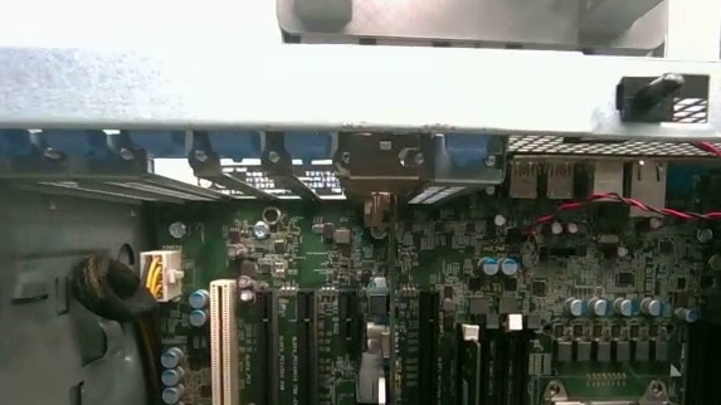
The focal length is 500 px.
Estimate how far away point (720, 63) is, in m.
0.10
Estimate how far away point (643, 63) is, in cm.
10.1
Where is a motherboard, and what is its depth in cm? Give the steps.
Position in the image: (516, 316)
Opposite edges: (163, 327), (687, 339)
Apparent size = √((687 - 163)² + (339 - 327)²) = 524 px
Real size ≈ 27.3 cm
Distance = focal length · real size / apparent size = 500 · 27.3 / 524 = 26.0 cm
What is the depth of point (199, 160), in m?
0.14
